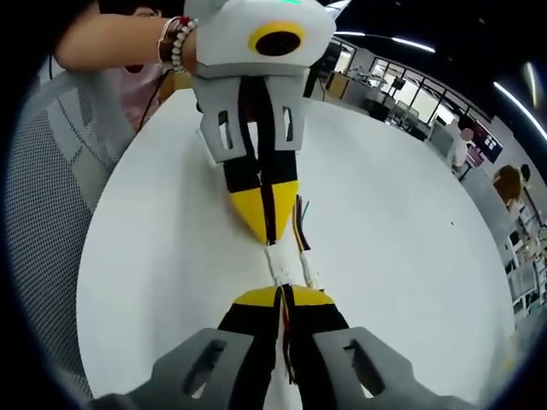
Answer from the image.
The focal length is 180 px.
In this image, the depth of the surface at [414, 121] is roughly 3.267 meters.
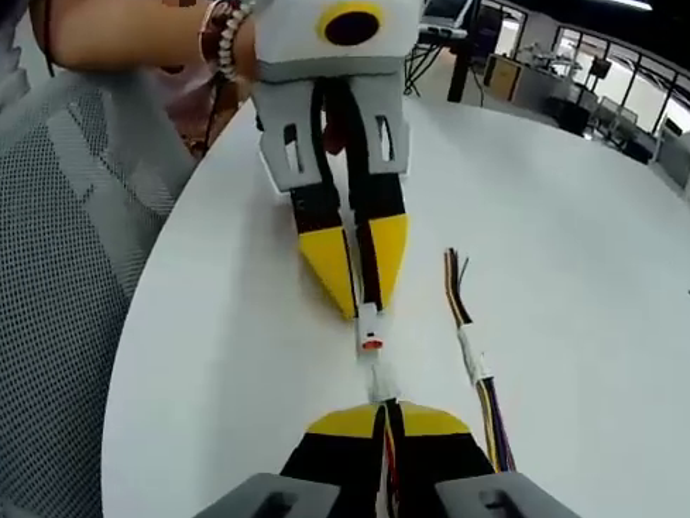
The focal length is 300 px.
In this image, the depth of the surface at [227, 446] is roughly 0.114 meters.
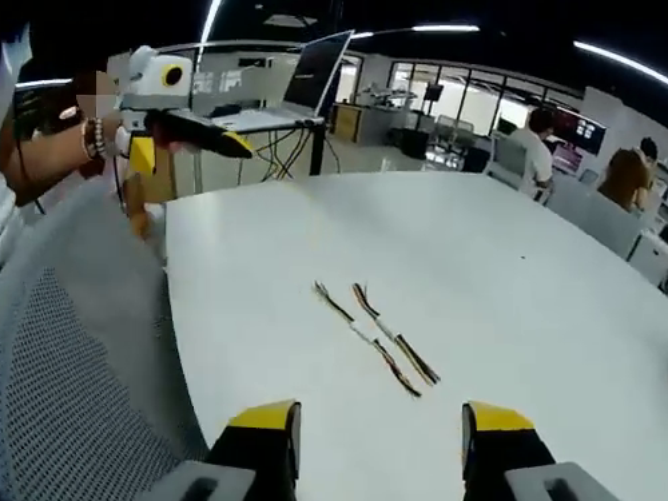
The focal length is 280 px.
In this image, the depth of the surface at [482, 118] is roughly 4.585 meters.
